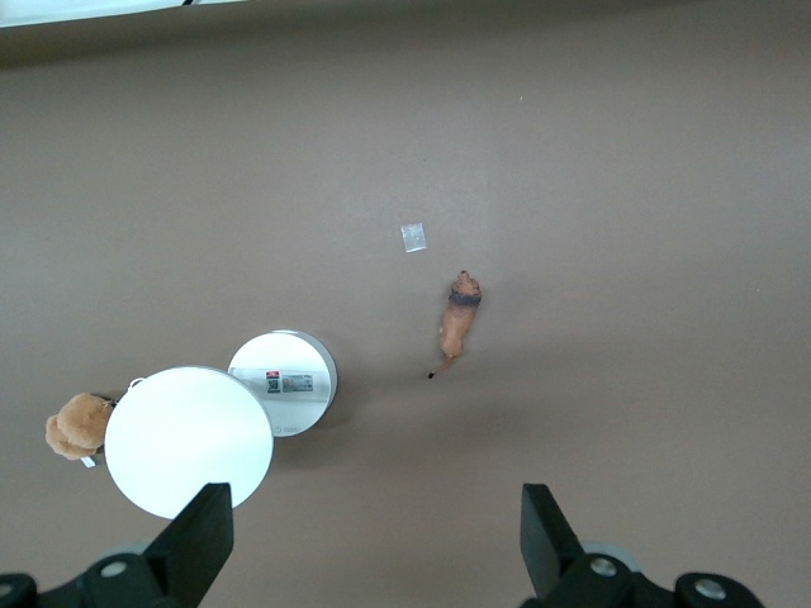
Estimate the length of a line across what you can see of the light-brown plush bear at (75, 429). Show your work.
Physical size ≈ 7.7 cm
Opposite edges: (68, 457), (86, 392)
Apparent size = sqrt((86 - 68)^2 + (457 - 392)^2) = 67 px
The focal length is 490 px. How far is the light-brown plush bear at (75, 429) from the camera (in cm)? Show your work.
Depth = focal length * physical size / apparent size = 490 * 7.7 / 67 = 56.3 cm
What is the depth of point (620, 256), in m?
0.552
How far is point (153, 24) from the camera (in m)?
0.545
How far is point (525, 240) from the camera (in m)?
0.553
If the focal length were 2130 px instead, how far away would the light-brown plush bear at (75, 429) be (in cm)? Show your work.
Depth = focal length * physical size / apparent size = 2130 * 7.7 / 67 = 244.8 cm
